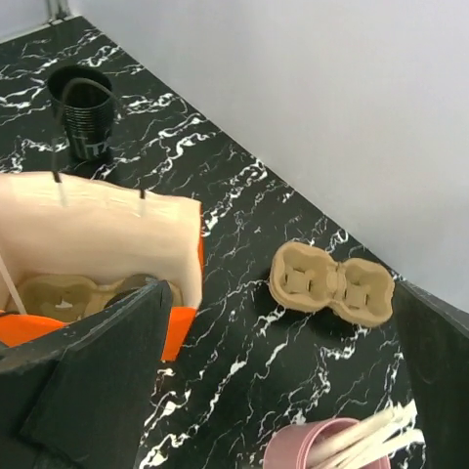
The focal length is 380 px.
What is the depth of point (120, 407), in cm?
10.3
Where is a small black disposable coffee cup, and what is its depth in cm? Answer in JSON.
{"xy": [89, 112], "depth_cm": 54.9}
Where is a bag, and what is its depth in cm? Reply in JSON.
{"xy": [57, 224], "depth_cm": 40.8}
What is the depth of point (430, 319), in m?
0.110
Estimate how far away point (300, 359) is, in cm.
61.9
